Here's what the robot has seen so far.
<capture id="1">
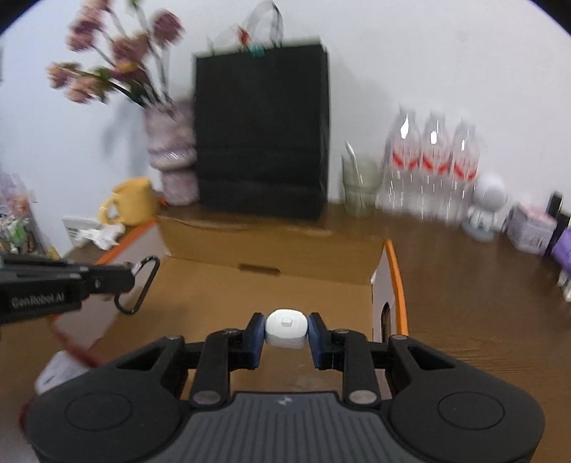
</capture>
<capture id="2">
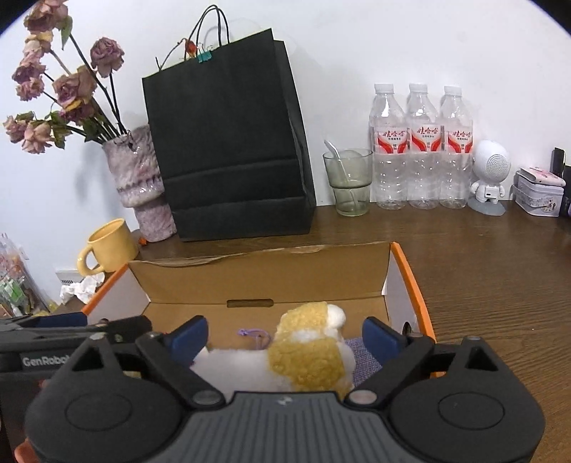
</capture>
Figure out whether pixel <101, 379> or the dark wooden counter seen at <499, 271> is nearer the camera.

pixel <101, 379>

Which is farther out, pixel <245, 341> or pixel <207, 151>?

pixel <207, 151>

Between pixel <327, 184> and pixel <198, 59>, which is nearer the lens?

pixel <198, 59>

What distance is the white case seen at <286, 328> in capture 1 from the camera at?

120 mm

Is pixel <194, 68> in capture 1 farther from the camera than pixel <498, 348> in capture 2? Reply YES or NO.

YES

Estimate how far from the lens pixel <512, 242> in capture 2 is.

313 mm

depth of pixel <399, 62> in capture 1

375 mm

